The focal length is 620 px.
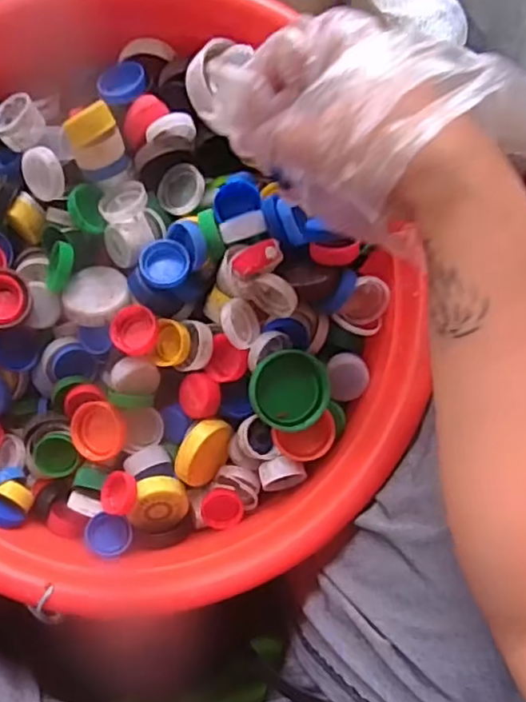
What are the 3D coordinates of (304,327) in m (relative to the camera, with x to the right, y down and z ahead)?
(0.025, -0.013, 0.404)

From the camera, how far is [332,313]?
406 mm

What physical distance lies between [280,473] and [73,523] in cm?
15.5

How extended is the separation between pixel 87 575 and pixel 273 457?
142 millimetres

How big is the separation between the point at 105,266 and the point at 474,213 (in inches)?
9.87

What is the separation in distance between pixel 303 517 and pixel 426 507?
0.076m

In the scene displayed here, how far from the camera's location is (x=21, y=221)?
1.356ft

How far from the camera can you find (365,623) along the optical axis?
0.341 meters

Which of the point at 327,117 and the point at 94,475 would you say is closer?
the point at 327,117

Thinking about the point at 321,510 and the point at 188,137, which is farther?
the point at 188,137

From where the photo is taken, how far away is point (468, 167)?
0.271 meters

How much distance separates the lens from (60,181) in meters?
0.396

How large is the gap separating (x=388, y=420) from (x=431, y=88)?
18.1 cm

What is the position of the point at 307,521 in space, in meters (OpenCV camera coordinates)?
(0.027, 0.106, 0.373)

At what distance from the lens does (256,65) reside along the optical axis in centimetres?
32.1

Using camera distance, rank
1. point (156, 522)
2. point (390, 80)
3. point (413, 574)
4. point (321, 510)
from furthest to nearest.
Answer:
point (156, 522) → point (321, 510) → point (413, 574) → point (390, 80)

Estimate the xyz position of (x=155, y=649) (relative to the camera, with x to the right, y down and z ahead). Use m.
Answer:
(-0.127, 0.355, 0.680)

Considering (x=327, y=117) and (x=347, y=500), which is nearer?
(x=327, y=117)

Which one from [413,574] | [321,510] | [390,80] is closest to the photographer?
[390,80]

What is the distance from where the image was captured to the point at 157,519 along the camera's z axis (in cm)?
40.9

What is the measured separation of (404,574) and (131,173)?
0.298m

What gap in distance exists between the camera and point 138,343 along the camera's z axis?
15.73 inches

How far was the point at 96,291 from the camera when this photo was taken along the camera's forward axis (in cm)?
40.6
